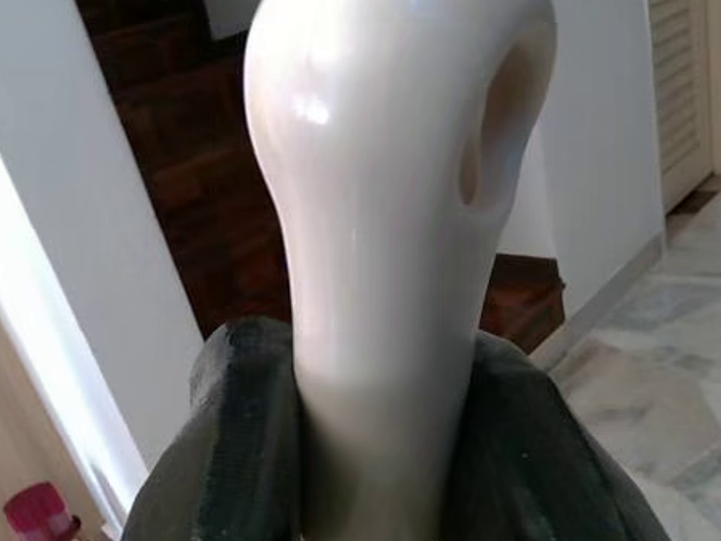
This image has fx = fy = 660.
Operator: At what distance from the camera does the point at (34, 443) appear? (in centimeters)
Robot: roughly 113.7 centimeters
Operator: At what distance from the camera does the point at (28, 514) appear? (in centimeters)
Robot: roughly 98.5 centimeters
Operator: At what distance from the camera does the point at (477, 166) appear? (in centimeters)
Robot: roughly 6.3 centimeters
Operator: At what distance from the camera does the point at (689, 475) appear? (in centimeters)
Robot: roughly 114.4 centimeters
